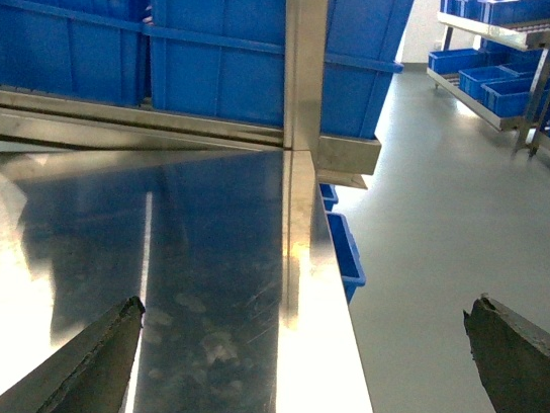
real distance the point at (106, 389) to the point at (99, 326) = 1.3 centimeters
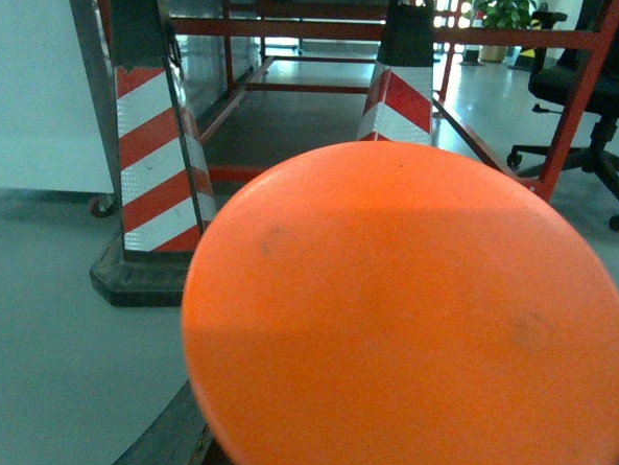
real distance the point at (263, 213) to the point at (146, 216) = 94.6 centimeters
